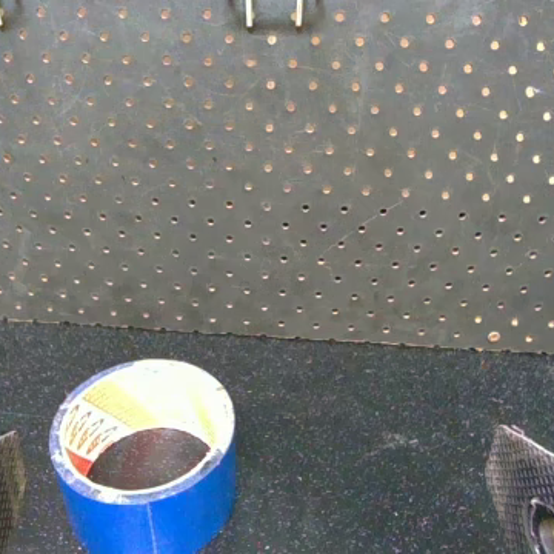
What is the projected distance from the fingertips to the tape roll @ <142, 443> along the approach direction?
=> ~6in
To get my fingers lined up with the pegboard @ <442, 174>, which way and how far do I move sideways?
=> Right: 4in
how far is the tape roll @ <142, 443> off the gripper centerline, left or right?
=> Left: 3in
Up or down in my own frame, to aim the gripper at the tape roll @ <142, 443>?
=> Down
